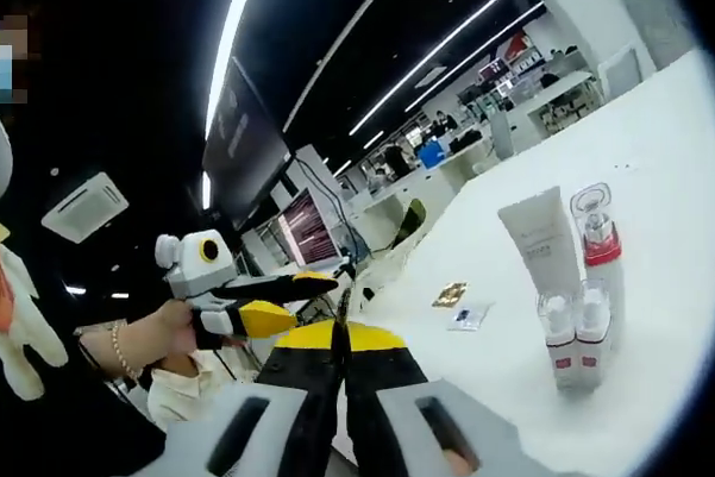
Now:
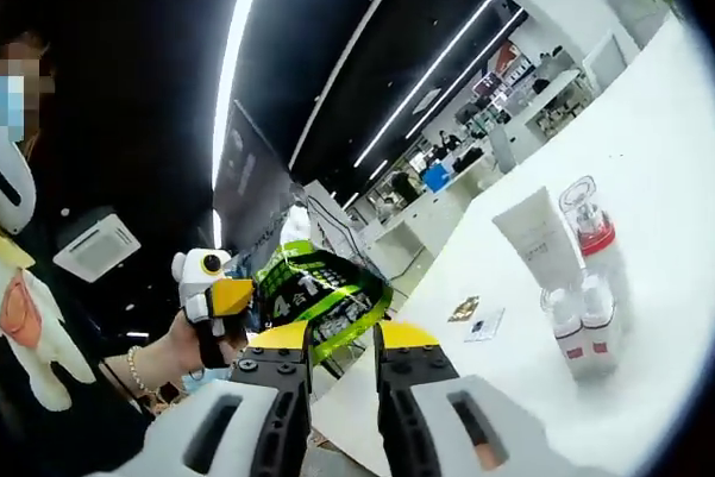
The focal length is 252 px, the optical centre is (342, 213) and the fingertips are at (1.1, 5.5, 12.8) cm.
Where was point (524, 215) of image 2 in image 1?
[531, 213]
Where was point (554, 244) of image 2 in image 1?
[559, 248]
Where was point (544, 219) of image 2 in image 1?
[552, 221]
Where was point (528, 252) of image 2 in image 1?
[530, 251]
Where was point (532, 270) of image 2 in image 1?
[531, 271]
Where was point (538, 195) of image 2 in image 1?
[549, 194]
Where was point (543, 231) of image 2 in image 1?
[549, 233]
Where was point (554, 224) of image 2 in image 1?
[563, 227]
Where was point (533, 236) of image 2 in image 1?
[538, 236]
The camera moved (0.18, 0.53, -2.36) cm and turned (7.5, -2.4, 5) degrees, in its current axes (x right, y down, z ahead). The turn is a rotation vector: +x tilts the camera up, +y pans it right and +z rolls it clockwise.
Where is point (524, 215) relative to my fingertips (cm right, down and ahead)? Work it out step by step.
Same point in image 1: (531, 213)
Lens distortion: too large to triangulate
Depth by eye ≈ 17.3 cm
Right of the camera ≈ 15.4 cm
Down from the camera ≈ 0.2 cm
Offset = (right, down, depth) − fingertips = (15.4, 0.2, 17.3) − (1.1, 5.5, 12.8) = (14.3, -5.3, 4.5) cm
Between the fingers? no
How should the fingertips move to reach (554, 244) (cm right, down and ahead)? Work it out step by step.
Same point in image 1: (559, 248)
Lens distortion: too large to triangulate
Depth by eye ≈ 15.6 cm
Right of the camera ≈ 18.0 cm
Down from the camera ≈ 2.7 cm
Offset = (right, down, depth) − fingertips = (18.0, 2.7, 15.6) − (1.1, 5.5, 12.8) = (16.9, -2.8, 2.8) cm
Between the fingers? no
